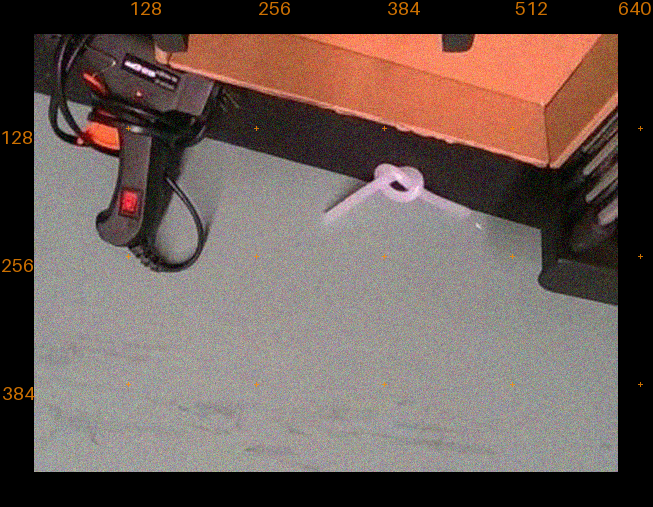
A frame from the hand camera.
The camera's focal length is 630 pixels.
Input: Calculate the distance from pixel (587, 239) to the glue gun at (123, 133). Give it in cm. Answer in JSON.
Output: {"value_cm": 22.6}
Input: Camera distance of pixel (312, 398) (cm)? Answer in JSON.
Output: {"value_cm": 32.8}
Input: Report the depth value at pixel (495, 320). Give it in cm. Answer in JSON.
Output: {"value_cm": 38.5}
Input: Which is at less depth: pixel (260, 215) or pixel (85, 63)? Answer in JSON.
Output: {"value": "pixel (85, 63)"}
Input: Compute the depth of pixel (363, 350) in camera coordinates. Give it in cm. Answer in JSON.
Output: {"value_cm": 34.9}
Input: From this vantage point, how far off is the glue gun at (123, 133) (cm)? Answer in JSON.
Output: {"value_cm": 30.2}
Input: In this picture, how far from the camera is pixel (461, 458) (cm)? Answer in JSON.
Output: {"value_cm": 33.7}
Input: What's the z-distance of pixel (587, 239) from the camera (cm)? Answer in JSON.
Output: {"value_cm": 28.8}
